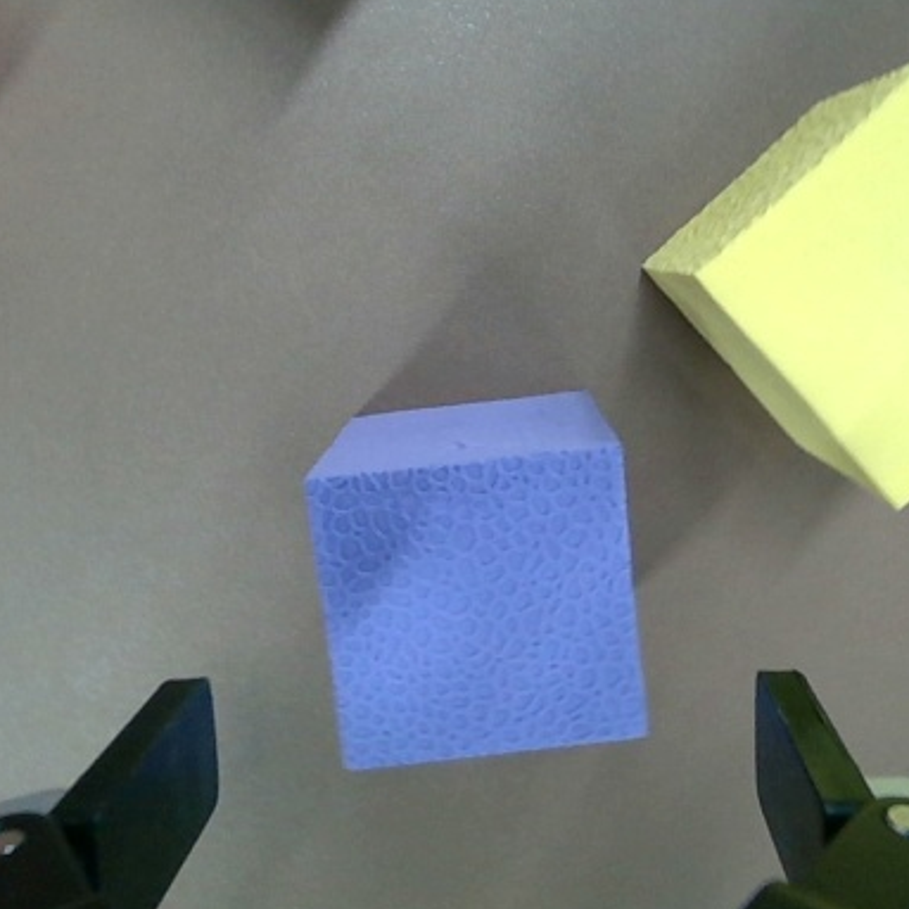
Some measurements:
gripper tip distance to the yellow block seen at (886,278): 0.104 metres
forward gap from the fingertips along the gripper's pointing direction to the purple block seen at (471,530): 0.014 metres
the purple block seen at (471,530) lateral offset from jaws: 0.003 metres left
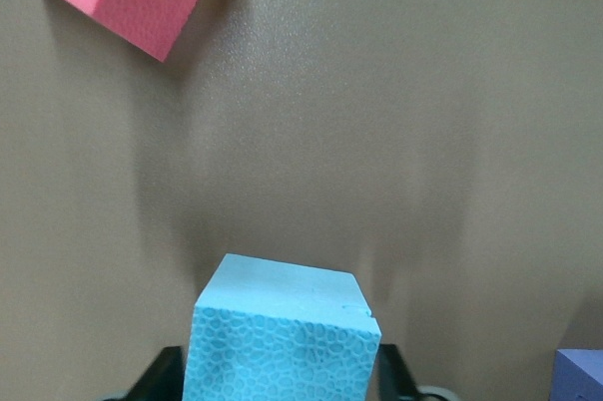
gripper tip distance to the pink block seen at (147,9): 0.140 metres
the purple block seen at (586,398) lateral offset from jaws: 0.135 metres right
